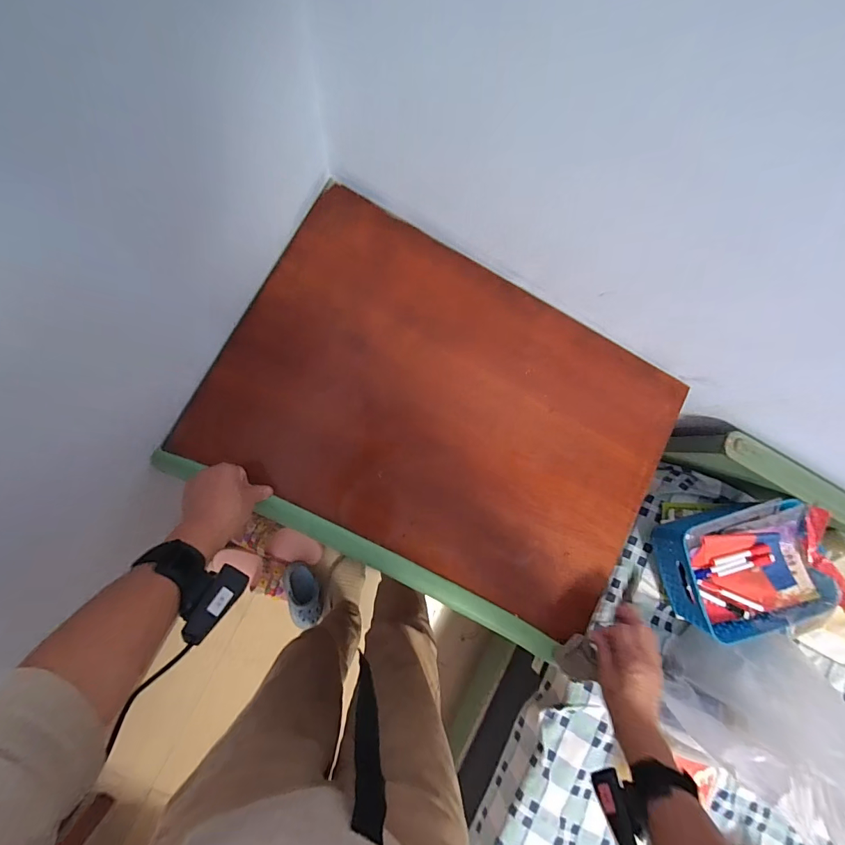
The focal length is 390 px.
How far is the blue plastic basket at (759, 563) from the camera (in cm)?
68.9
